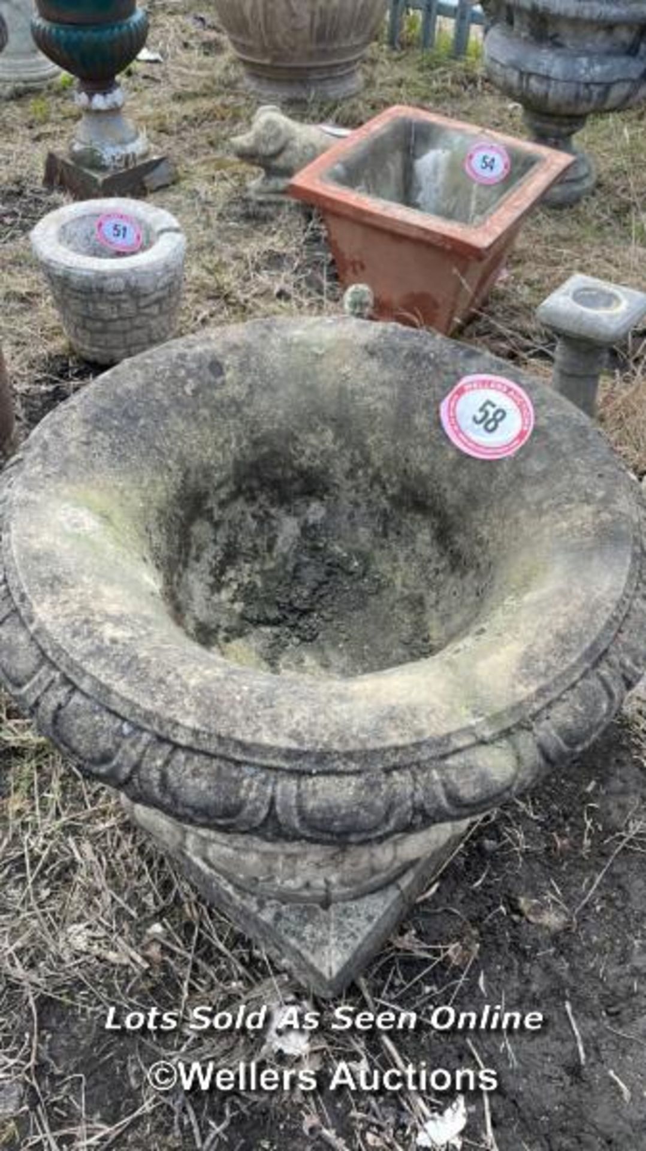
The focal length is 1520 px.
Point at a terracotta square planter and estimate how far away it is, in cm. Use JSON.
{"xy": [425, 210], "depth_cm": 261.9}
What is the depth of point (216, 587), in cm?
176.1
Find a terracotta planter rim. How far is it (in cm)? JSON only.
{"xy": [419, 220], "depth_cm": 233.8}
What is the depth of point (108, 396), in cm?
167.8
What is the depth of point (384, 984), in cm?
177.1
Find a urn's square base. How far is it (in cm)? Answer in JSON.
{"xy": [318, 927], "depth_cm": 173.4}
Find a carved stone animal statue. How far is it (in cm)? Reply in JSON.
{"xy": [280, 148], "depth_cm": 276.3}
